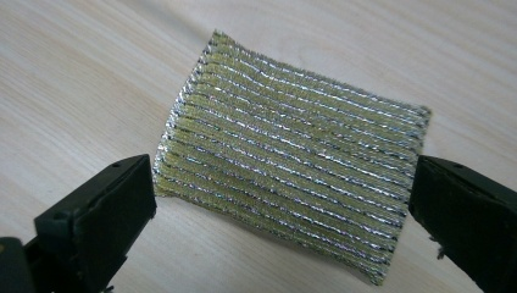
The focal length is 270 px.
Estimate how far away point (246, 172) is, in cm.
14.3
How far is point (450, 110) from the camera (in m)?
0.148
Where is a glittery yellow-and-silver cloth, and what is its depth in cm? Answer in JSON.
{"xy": [289, 149], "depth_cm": 14.5}
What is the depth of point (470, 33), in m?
0.154
